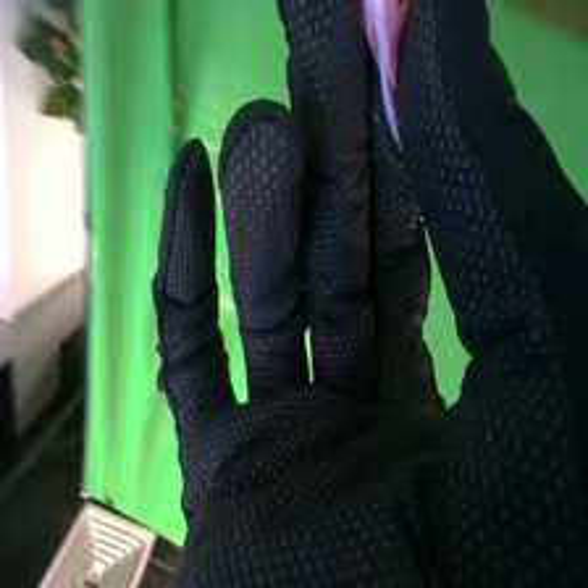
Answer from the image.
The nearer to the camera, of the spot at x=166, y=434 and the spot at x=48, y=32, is the spot at x=166, y=434.
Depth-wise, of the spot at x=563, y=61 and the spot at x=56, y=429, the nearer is the spot at x=563, y=61.
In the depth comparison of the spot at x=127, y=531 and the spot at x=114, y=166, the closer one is the spot at x=114, y=166.
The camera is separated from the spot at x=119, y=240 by 85.0 cm.
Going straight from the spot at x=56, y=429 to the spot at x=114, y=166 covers 255.1 cm.
